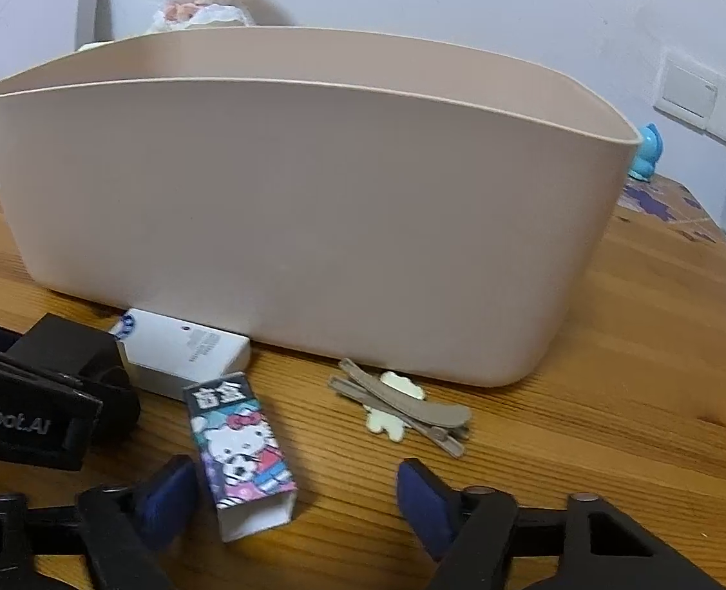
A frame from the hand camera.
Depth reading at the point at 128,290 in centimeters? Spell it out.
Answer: Twenty centimetres
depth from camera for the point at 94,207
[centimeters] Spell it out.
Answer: Seventeen centimetres
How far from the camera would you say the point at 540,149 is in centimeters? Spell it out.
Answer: Twelve centimetres
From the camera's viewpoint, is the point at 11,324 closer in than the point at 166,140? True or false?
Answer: False
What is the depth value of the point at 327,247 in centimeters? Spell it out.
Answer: Sixteen centimetres
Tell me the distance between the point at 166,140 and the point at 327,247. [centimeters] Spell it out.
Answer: Six centimetres
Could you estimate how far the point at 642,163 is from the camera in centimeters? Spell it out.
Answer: Fifty centimetres
